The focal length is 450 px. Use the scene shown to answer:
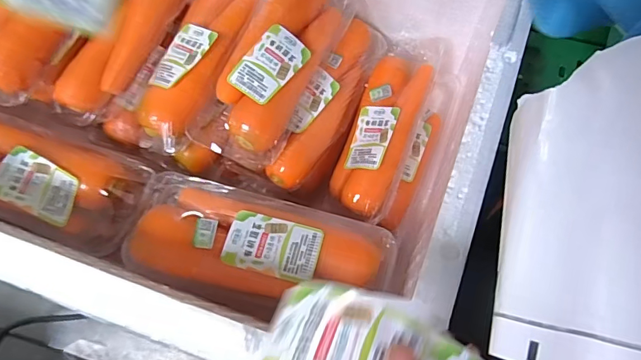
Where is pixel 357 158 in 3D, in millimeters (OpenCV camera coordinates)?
(42, -24, 483)

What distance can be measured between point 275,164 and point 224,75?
10.1cm

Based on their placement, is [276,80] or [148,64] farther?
[148,64]

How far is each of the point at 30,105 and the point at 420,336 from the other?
49.8 cm

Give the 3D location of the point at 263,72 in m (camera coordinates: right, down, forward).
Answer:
(-0.055, -0.106, 0.441)

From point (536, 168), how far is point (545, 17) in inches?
9.73

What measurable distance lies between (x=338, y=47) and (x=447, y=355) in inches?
14.51

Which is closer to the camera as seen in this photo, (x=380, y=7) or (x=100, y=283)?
(x=100, y=283)

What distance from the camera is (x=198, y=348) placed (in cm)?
30.9

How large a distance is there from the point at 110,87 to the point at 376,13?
309 millimetres

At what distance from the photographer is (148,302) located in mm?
317

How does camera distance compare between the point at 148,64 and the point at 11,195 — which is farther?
the point at 148,64

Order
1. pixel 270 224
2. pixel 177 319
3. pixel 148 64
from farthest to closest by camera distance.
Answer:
1. pixel 148 64
2. pixel 270 224
3. pixel 177 319

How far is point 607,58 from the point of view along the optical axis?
0.403ft

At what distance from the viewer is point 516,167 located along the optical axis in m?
0.15

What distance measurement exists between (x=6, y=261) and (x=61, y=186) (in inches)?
4.19

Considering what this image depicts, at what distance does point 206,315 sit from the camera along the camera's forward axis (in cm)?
31.1

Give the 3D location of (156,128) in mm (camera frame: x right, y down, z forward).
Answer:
(-161, -52, 461)

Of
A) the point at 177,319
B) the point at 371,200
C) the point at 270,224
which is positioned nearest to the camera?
the point at 177,319

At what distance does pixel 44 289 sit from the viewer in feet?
1.09

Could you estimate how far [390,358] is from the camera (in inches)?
8.21

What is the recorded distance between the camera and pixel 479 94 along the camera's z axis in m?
0.36

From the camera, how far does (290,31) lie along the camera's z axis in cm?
45.8
